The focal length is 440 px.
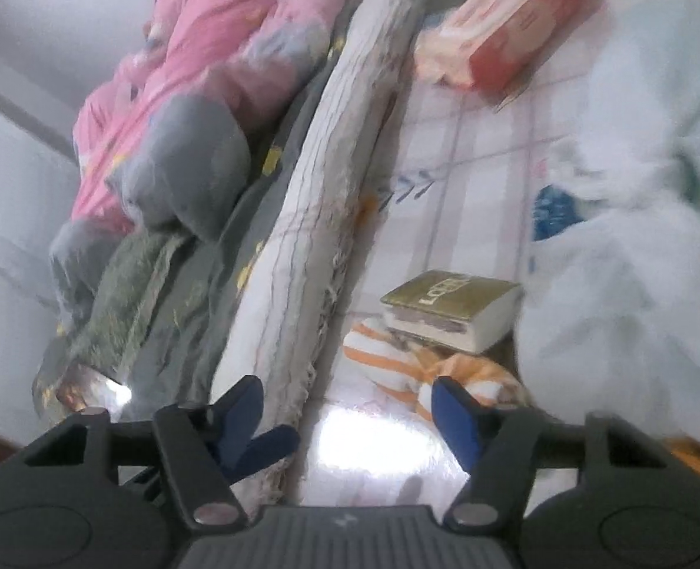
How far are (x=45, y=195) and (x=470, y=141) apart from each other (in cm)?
303.7

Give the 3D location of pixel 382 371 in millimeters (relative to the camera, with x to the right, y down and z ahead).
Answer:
(19, 51, 256)

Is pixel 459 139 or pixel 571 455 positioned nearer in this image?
pixel 571 455

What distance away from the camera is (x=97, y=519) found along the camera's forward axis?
0.05 metres

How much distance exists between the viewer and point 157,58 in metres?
1.30

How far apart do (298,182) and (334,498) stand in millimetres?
282

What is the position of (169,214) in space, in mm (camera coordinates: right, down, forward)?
(-282, -110, 645)

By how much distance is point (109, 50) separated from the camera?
8.166ft

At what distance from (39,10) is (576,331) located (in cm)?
369.2

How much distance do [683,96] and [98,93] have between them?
6.254ft

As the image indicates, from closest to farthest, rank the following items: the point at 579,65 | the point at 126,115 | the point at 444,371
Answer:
the point at 444,371
the point at 579,65
the point at 126,115

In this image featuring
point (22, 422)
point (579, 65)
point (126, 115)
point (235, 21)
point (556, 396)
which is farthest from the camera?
point (22, 422)

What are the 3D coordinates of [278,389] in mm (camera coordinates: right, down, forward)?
(-53, 78, 320)

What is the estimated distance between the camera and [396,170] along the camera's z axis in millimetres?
419

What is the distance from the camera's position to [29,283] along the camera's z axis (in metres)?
2.27

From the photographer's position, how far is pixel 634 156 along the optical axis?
0.14 metres

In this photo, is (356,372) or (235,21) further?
(235,21)

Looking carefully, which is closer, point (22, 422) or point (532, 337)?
point (532, 337)

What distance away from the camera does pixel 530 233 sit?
0.28 metres

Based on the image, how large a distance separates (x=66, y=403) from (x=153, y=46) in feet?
4.24

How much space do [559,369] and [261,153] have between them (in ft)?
1.85

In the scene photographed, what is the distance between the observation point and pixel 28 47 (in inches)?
97.93

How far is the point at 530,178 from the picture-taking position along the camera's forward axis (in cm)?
30.5
